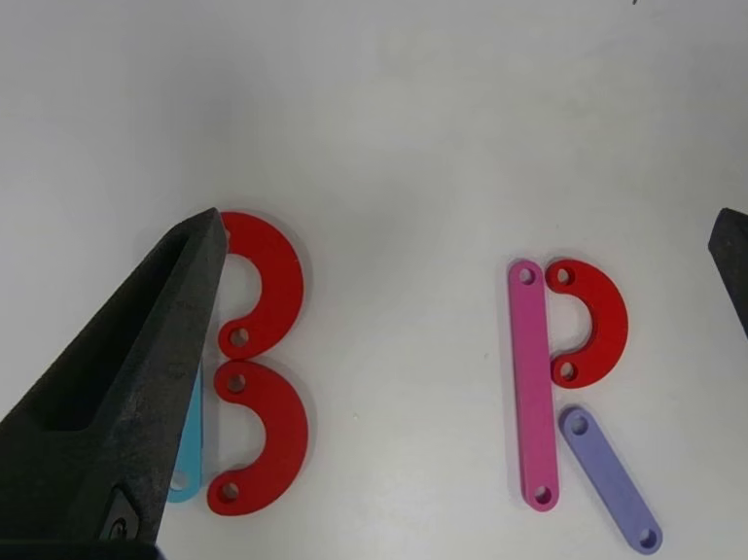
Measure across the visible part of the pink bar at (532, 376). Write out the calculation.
True span ≈ 13.2 cm
Edges: (525, 259), (541, 511)
Span in pixels = sqrt((541 - 525)^2 + (511 - 259)^2) = 253 px
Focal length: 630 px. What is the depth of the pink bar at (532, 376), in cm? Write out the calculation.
Distance = focal length * true span / span in pixels = 630 * 13.2 / 253 = 32.9 cm
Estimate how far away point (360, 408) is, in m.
0.32
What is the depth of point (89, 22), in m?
0.32
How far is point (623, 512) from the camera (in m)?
0.33
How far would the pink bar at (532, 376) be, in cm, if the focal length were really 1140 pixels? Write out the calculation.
Distance = focal length * true span / span in pixels = 1140 * 13.2 / 253 = 59.5 cm
